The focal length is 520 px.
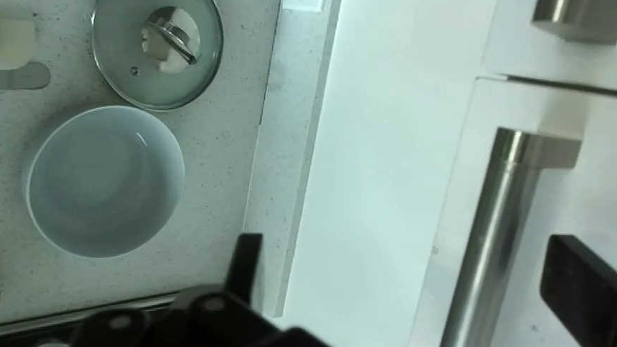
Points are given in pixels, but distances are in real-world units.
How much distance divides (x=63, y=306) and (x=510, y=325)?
58.9 cm

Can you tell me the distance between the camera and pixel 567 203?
203mm

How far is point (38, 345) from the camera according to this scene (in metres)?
0.600

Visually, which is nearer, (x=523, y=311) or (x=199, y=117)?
(x=523, y=311)

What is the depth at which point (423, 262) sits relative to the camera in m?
0.609

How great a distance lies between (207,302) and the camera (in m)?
0.112

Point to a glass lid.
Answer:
(136, 1)

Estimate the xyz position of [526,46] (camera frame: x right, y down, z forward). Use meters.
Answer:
(0.082, -0.048, 0.199)

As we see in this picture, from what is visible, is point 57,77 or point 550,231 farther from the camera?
point 57,77

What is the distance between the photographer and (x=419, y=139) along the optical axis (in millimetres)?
613

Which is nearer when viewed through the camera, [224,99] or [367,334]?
[367,334]

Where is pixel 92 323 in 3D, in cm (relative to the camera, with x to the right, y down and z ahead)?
(-4.4, 3.1, 10.5)

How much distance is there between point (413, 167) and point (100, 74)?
0.380 metres

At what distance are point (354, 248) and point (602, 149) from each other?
0.501 metres

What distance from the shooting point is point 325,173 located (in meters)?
0.717

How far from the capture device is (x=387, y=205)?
0.646 m

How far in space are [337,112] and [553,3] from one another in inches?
21.42

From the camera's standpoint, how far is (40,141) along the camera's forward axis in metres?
0.531
